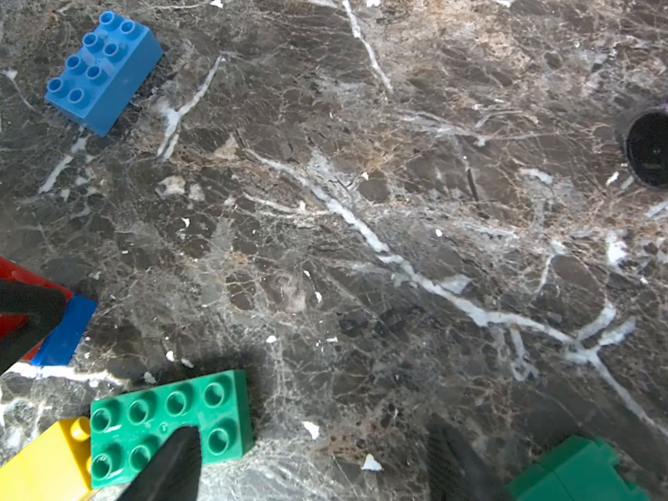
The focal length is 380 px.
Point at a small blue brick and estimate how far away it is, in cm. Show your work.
Position in the image: (115, 61)
Endpoints: (71, 118), (138, 23)
Span in the image = sqrt((138 - 71)^2 + (118 - 23)^2) = 116 px
True span: about 6.3 cm
Depth = focal length * true span / span in the image = 380 * 6.3 / 116 = 20.6 cm
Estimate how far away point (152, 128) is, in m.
0.23
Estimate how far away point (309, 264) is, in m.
0.19
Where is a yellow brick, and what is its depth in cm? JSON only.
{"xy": [39, 488], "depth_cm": 16.2}
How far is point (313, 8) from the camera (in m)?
0.24
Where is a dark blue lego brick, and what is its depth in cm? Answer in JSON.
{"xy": [58, 349], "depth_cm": 17.8}
